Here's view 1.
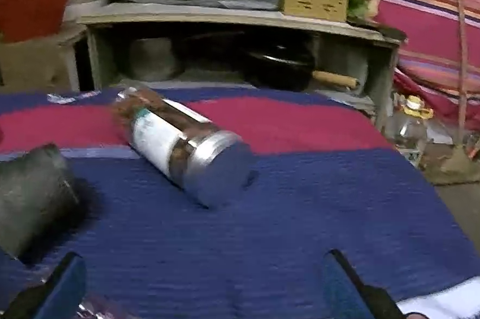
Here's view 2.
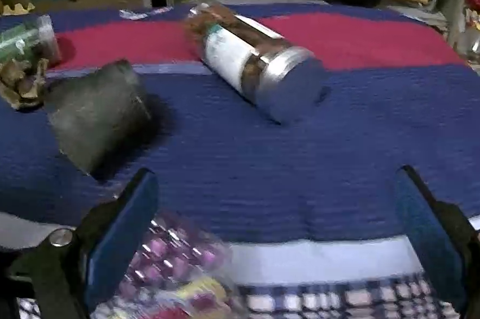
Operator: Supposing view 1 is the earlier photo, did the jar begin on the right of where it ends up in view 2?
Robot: no
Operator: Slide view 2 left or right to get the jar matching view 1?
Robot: left
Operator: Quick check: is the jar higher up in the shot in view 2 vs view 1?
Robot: yes
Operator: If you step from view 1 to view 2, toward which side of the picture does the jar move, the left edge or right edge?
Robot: right edge
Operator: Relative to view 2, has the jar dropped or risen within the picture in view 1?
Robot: dropped
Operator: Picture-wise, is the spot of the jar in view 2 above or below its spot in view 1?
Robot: above
